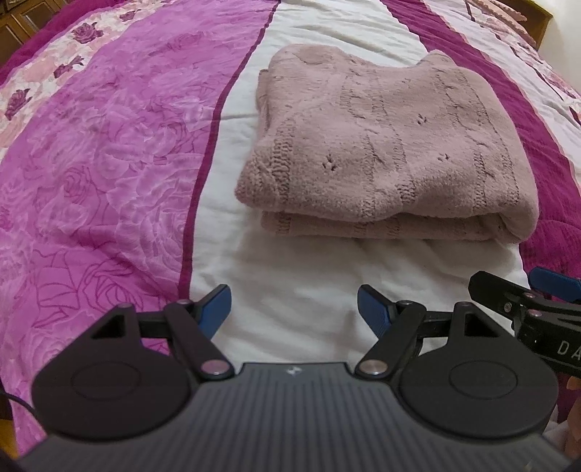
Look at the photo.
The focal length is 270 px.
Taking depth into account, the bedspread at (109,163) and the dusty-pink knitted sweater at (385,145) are 0.238 metres apart.
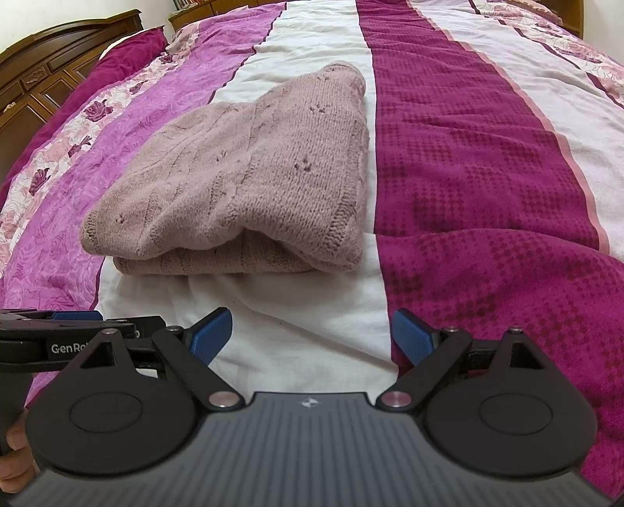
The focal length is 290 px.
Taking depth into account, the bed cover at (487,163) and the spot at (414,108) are 0.114 metres apart.
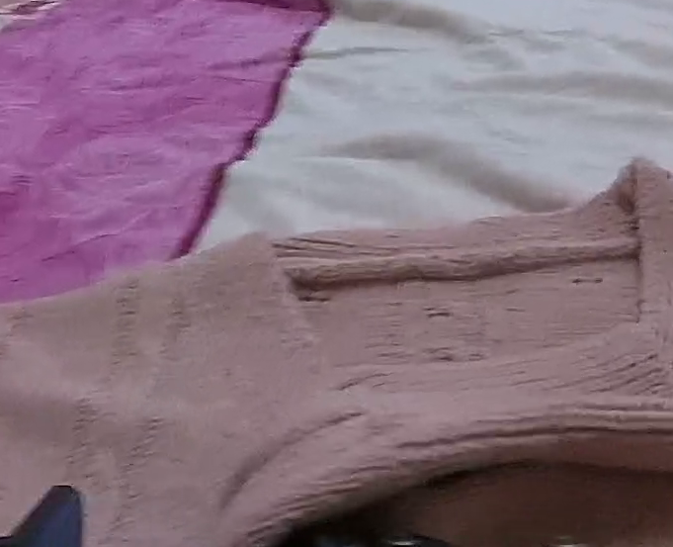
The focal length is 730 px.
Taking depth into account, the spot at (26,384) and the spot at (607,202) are 0.217 metres apart.
